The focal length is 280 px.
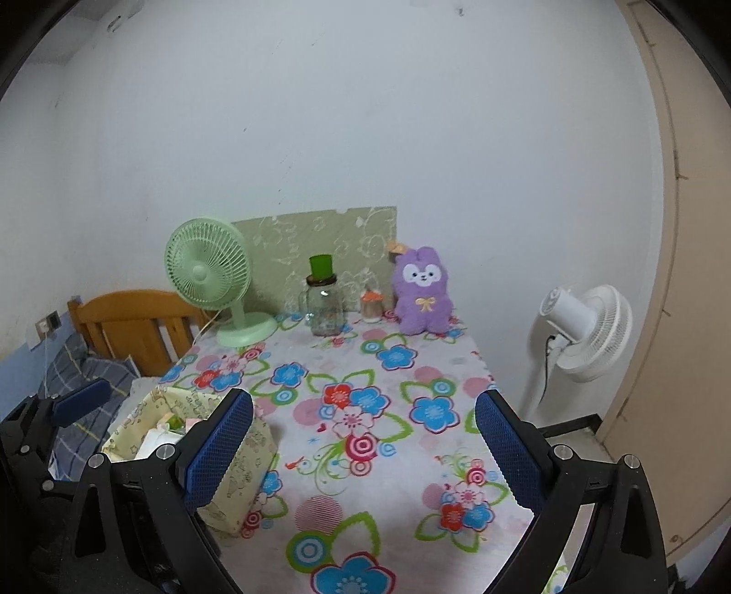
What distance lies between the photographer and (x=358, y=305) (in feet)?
2.59

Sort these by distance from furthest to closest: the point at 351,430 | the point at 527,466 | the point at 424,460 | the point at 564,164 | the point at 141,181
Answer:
1. the point at 141,181
2. the point at 564,164
3. the point at 351,430
4. the point at 424,460
5. the point at 527,466

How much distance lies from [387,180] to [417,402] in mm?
520

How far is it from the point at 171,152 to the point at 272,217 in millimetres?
418

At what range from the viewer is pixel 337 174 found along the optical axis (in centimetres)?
64.4

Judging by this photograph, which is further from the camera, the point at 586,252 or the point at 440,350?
the point at 586,252

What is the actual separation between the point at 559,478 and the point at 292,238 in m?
0.75

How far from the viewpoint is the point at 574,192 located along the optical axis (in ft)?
1.99

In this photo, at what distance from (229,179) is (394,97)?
19.09 inches

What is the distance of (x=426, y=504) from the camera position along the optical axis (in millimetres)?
274

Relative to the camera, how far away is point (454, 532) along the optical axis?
9.17 inches

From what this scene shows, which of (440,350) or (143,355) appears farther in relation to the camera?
(143,355)

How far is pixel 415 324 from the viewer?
0.64 meters

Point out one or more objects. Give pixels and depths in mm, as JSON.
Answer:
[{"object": "white floor fan", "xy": [585, 334], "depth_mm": 575}]

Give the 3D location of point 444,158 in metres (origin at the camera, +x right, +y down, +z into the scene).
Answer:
(0.205, -0.390, 0.612)

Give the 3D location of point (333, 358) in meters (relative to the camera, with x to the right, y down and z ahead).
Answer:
(-0.061, 0.094, 0.581)

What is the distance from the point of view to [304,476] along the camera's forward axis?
323 millimetres

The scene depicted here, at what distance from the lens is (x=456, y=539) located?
0.22 m
